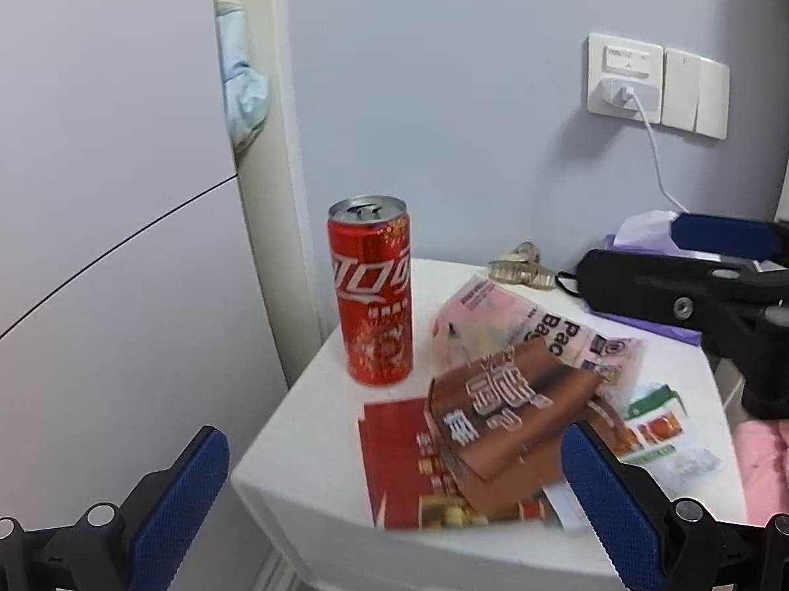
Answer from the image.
Input: If someone blew on the hair clip from the side facing away from the middle of the photo, which way would it drift in the image, right or left?
Output: left
Input: Which would a lidar pulse from the camera bounce back from later: the hair clip or the red leaflet?
Output: the hair clip
Input: Does the right half of the photo contain less or more of the wall socket than the left half?
Output: more
Input: To make space for a caption beside the pink packet located at (502, 314), away from the wall socket, should the image be padded on the left or right edge?
Output: left
Input: Which side edge, left or right, could the hair clip reach only after the longer sideways trip?
Output: left
